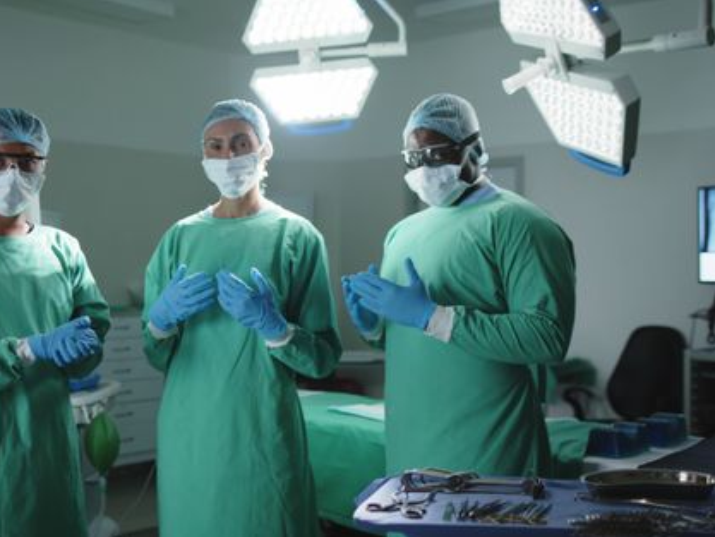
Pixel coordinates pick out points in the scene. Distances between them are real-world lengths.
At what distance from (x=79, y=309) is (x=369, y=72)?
1133 mm

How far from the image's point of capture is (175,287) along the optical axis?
226 centimetres

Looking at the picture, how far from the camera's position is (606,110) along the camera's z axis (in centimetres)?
234

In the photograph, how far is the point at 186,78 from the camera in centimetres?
591

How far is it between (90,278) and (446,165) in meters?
1.02

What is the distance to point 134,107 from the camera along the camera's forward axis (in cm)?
560

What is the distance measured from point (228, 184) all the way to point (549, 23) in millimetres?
903

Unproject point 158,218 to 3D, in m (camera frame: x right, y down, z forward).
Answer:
(-1.24, -0.31, 5.72)

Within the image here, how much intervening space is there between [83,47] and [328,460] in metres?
3.21

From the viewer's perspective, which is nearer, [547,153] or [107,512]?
[107,512]

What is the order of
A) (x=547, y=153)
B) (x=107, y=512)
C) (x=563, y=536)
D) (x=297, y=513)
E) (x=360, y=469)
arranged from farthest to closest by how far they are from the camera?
1. (x=547, y=153)
2. (x=107, y=512)
3. (x=360, y=469)
4. (x=297, y=513)
5. (x=563, y=536)

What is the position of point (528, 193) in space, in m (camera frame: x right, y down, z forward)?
(1.01, -0.45, 5.59)

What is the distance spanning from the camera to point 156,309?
2.32 m

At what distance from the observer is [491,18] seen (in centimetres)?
540

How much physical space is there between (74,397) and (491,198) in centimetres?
169

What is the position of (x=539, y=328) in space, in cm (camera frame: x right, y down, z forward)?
(40, 13, 207)

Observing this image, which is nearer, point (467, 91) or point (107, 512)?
point (107, 512)

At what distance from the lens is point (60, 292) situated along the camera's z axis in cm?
238

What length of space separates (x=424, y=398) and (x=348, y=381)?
3730 millimetres

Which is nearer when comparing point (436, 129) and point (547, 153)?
point (436, 129)

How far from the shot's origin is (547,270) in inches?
84.2

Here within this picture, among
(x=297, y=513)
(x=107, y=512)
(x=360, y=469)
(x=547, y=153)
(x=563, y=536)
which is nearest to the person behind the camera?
(x=563, y=536)

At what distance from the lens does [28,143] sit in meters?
2.38
